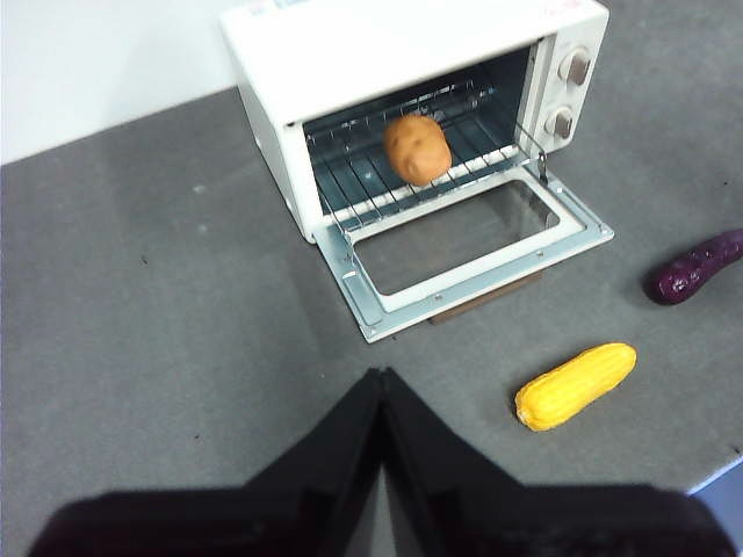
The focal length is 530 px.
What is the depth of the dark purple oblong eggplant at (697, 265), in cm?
53.0
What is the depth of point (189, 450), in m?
0.507
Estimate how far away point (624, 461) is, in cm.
47.5
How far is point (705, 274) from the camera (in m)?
0.544
